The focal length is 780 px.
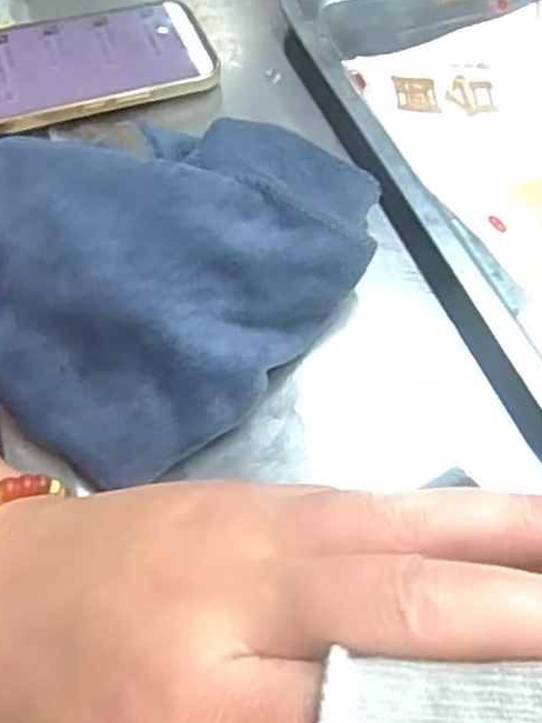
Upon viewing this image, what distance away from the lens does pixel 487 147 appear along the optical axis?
0.395 m

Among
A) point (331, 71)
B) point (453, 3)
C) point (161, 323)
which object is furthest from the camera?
point (453, 3)

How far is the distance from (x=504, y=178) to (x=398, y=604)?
0.285m

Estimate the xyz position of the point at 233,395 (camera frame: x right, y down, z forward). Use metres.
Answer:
(-0.013, 0.011, 0.305)

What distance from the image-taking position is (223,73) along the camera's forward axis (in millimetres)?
427

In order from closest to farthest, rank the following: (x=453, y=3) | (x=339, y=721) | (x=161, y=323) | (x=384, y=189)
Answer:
(x=339, y=721) → (x=161, y=323) → (x=384, y=189) → (x=453, y=3)

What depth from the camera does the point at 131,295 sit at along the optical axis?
30.1 centimetres

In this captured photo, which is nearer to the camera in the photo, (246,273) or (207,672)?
(207,672)

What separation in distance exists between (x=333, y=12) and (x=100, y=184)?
0.232m

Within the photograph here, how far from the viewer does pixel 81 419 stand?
0.307 m

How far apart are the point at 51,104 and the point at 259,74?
11.4 cm

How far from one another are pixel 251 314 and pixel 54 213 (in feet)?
0.290

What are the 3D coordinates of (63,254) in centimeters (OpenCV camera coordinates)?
(-8.0, -4.3, 30.8)

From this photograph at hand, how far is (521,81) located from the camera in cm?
42.8

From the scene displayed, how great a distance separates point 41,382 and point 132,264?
0.185 feet

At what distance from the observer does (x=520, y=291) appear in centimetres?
35.6

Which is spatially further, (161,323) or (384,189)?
(384,189)

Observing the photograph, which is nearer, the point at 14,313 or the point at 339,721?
the point at 339,721

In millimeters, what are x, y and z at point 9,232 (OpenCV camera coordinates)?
(-106, -55, 326)

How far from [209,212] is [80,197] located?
51 millimetres

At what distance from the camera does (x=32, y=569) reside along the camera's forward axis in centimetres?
19.1

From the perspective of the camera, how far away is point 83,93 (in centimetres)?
38.8

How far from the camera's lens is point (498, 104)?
1.368 ft
